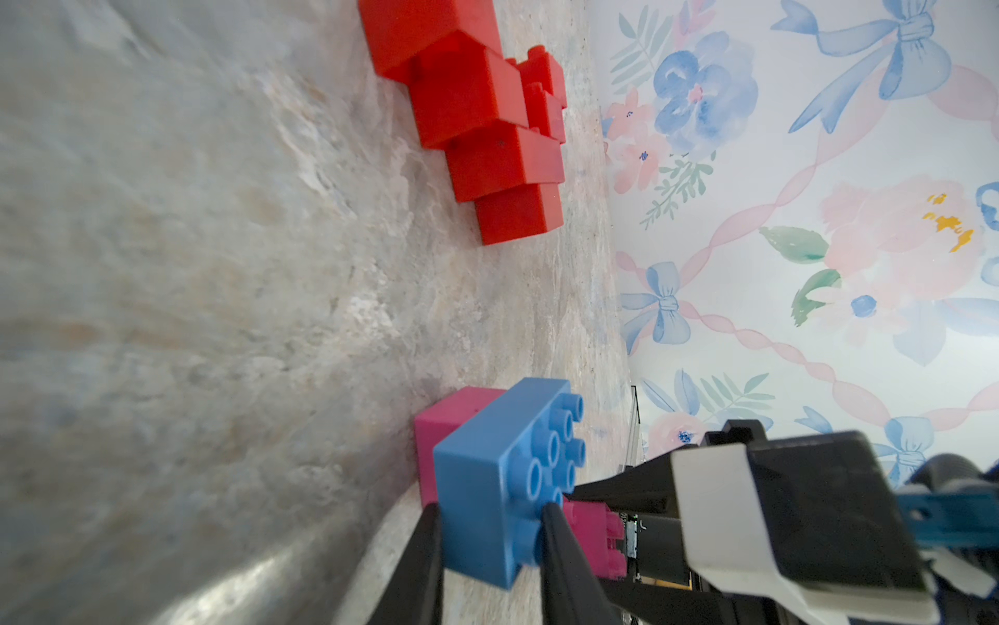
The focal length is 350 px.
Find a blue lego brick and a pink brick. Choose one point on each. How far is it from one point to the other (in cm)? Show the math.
Blue lego brick: at (508, 461), depth ~ 8.2 cm
Pink brick: at (463, 404), depth ~ 12.0 cm
Difference in the image plane ~ 1.4 cm
Depth difference = 12.0 - 8.2 = 3.8 cm
Total distance = sqrt(difference in the image plane**2 + depth difference**2) = sqrt(1.4**2 + 3.8**2) = 4.0 cm
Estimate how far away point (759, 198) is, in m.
0.523
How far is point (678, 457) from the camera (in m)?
0.118
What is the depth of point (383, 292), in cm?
10.5
